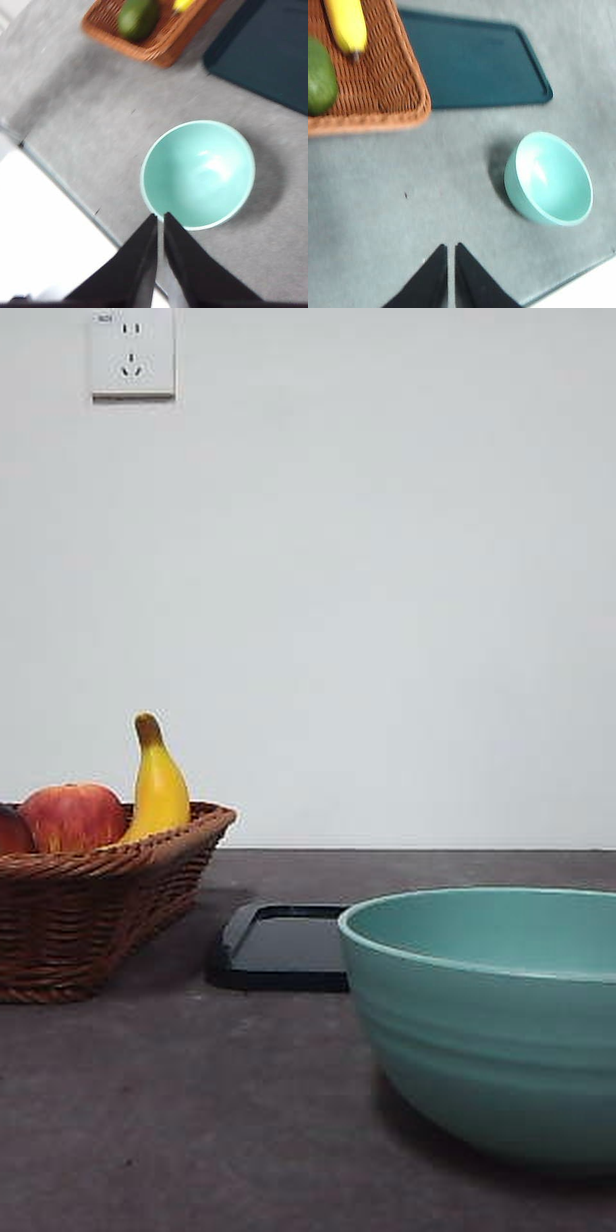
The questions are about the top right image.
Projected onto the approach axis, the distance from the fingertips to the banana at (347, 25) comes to 11.0 in.
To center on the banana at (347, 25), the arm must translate left.
